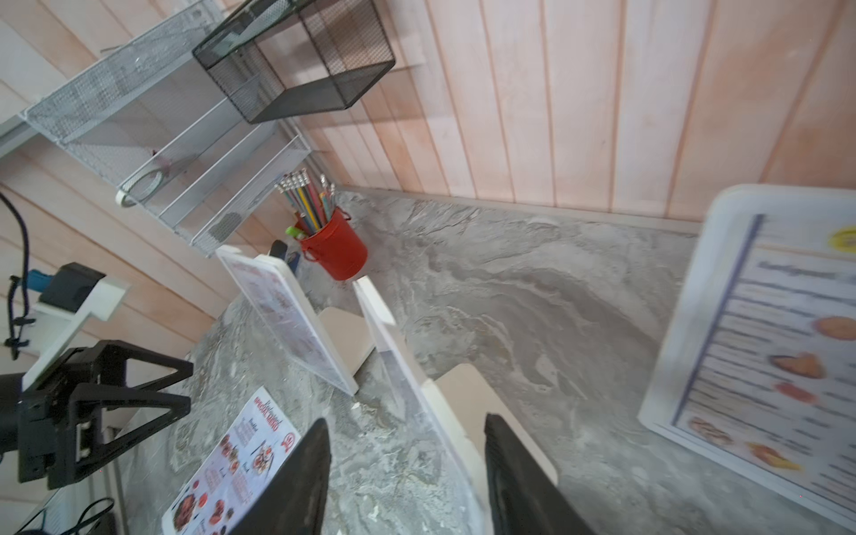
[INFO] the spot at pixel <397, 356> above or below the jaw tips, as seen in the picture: above
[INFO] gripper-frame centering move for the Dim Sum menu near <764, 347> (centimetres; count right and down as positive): 22.1, 4.0
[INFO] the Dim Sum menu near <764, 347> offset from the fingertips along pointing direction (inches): 3.4
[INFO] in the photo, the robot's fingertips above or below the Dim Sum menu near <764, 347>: below
